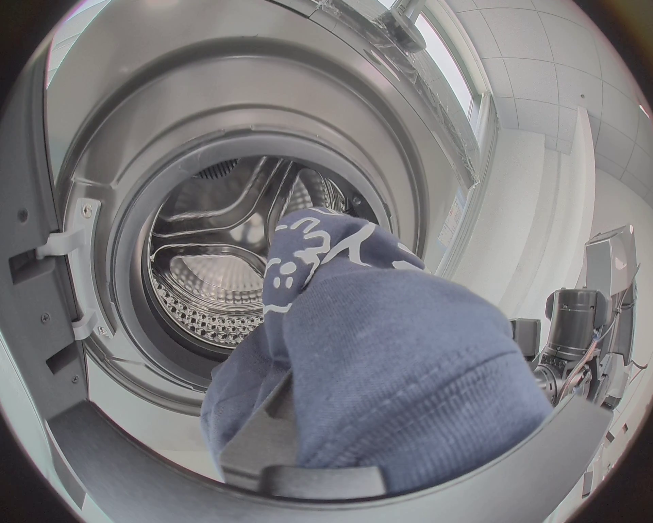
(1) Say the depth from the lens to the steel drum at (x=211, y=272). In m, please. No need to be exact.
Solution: ~0.40 m
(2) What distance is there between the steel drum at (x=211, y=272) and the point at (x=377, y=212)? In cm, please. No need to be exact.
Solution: ~41 cm
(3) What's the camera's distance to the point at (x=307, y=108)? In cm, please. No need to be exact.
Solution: ~11 cm
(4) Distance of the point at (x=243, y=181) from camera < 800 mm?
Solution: Yes
